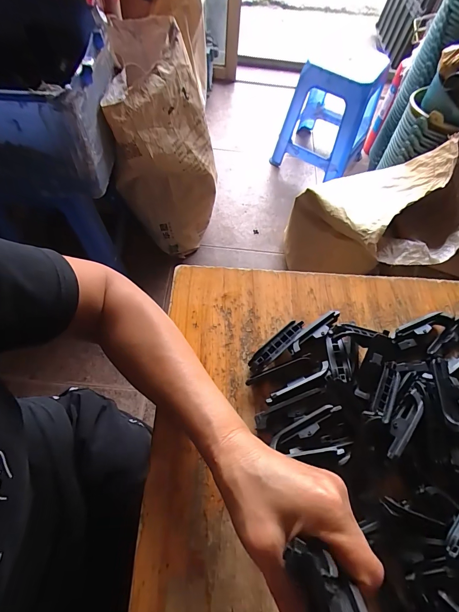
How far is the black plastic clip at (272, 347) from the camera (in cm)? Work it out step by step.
Edge pixels: (249, 369), (303, 321)
Actual size ≈ 7.5 cm
Size in the image = √((303 − 249)² + (369 − 321)²) = 72 px
Focal length ≈ 320 px
Depth = focal length × actual size / size in the image = 320 × 7.5 / 72 = 33.3 cm
